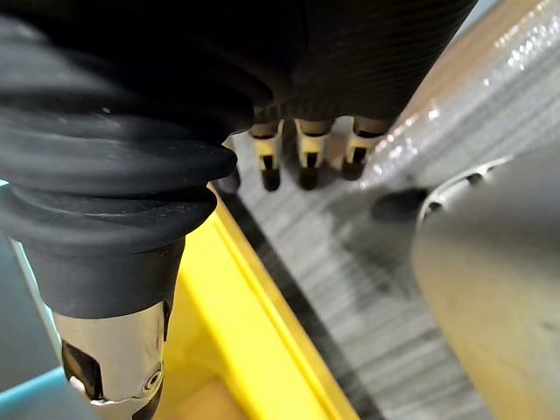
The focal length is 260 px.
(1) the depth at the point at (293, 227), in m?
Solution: I'd say 0.654 m.
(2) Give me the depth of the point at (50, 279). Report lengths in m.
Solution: Around 0.052 m.
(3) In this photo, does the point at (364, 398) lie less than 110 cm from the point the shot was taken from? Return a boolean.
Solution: True
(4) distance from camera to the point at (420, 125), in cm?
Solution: The point at (420, 125) sits about 51.8 cm away.
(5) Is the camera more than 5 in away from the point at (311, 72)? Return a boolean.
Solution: False
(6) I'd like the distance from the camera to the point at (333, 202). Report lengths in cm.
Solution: Approximately 60.5 cm.
